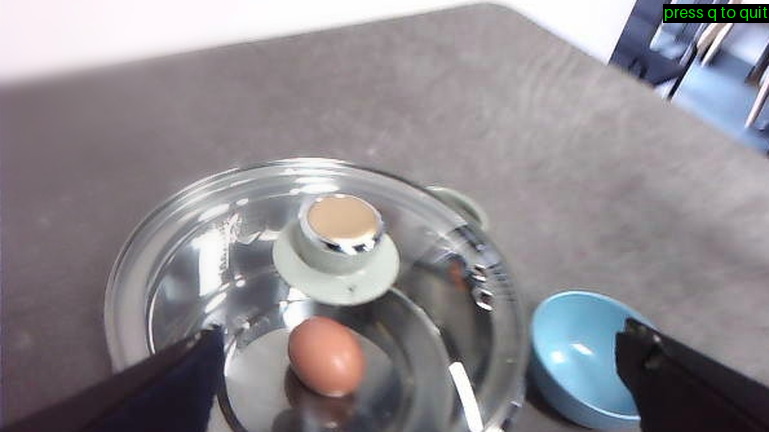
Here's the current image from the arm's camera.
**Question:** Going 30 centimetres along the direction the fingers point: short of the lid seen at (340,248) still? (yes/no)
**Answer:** No

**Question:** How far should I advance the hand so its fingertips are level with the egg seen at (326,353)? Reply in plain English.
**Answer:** Projected onto the approach axis, the distance from the fingertips to the egg seen at (326,353) comes to 21.8 centimetres.

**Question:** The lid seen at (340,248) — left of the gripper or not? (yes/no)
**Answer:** Yes

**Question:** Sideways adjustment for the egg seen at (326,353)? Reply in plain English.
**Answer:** The left/right gap between the gripper fingers and the egg seen at (326,353) measures 6.4 centimetres left.

